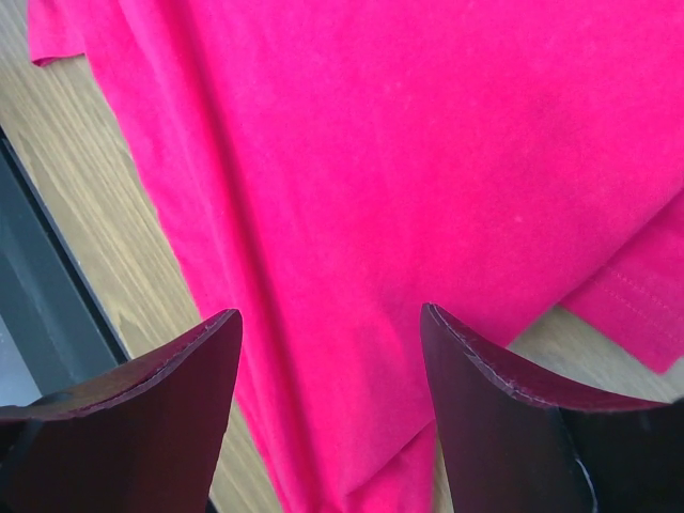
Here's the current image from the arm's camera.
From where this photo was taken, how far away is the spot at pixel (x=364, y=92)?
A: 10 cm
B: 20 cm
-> B
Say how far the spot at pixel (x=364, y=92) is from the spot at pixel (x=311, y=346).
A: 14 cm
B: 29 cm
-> A
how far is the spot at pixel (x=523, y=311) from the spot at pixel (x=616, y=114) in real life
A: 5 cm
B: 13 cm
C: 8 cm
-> C
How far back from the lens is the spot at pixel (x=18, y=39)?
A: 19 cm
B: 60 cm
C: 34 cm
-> C
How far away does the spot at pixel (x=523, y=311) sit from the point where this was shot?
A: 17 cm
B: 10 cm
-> A
